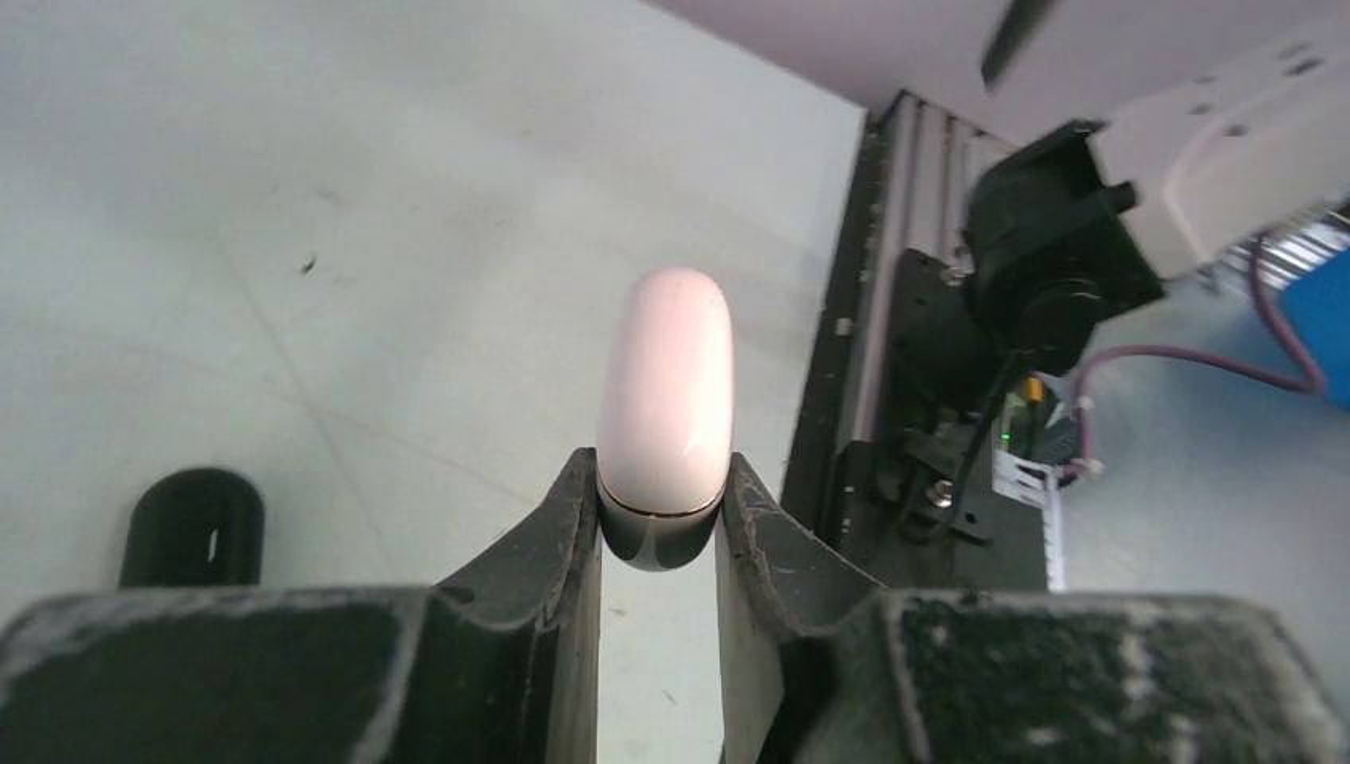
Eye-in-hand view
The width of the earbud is 2.2 cm.
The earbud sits 10.9 cm from the camera.
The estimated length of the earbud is 5.4 cm.
